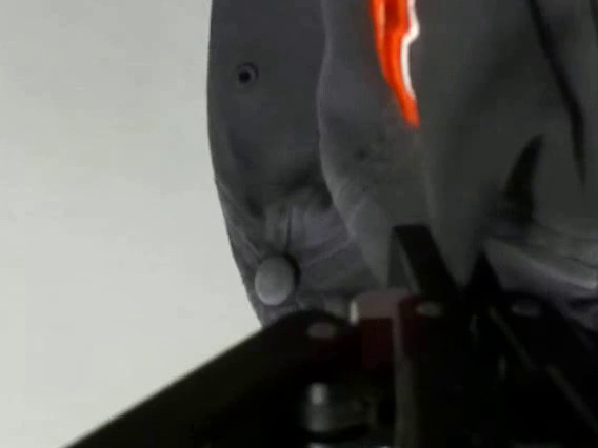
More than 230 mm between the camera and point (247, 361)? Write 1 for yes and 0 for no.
0

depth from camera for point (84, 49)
Approx. 556 mm.

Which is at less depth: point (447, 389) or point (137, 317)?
Point (447, 389).

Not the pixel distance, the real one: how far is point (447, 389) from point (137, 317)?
Approx. 466 mm.

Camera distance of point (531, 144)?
Approx. 143 mm.

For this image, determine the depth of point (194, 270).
Approx. 564 mm.

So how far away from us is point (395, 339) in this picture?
Approx. 120 mm.

